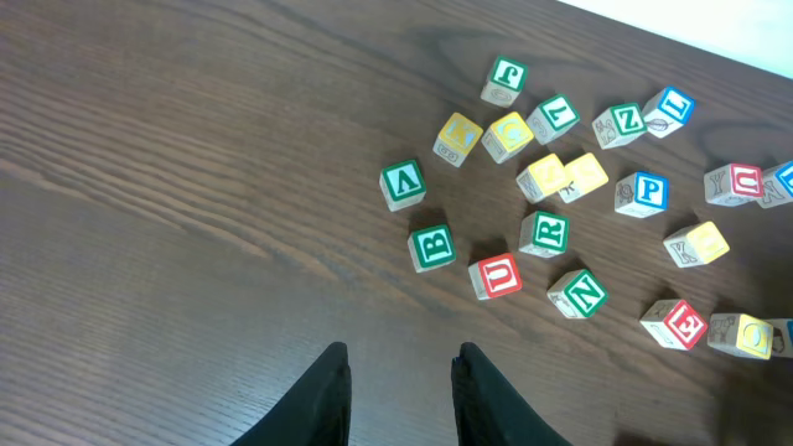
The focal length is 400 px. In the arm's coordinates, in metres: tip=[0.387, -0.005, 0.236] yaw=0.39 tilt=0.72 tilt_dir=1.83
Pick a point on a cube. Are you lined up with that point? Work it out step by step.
Cube: pixel (673, 322)
Spot straight below the gripper: (363, 339)
Error right in the image ≈ 0.249 m
Error up in the image ≈ 0.014 m
Image right, in the arm's axes = (cos(yaw), sin(yaw)) = (cos(0.39), sin(0.39)) = (0.925, 0.380)
Image up, in the arm's axes = (-sin(yaw), cos(yaw)) = (-0.380, 0.925)
Move = error right × image right + error up × image up = 0.249 × (0.925, 0.380) + 0.014 × (-0.380, 0.925) = (0.225, 0.108) m
New position = tip + move = (0.387, -0.005) + (0.225, 0.108) = (0.612, 0.103) m
Length of the move = √(0.225² + 0.108²) = 0.250 m
Lined up (within 0.02 m)? 0.250 ≥ 0.02, so no
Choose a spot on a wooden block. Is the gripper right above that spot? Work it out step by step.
Wooden block: pixel (739, 333)
Spot straight below the gripper: (363, 339)
Error right in the image ≈ 0.306 m
Error up in the image ≈ 0.006 m
Image right, in the arm's axes = (cos(yaw), sin(yaw)) = (cos(0.39), sin(0.39)) = (0.925, 0.380)
Image up, in the arm's axes = (-sin(yaw), cos(yaw)) = (-0.380, 0.925)
Move = error right × image right + error up × image up = 0.306 × (0.925, 0.380) + 0.006 × (-0.380, 0.925) = (0.281, 0.122) m
New position = tip + move = (0.387, -0.005) + (0.281, 0.122) = (0.668, 0.117) m
Length of the move = √(0.281² + 0.122²) = 0.306 m
Lined up (within 0.02 m)? 0.306 ≥ 0.02, so no
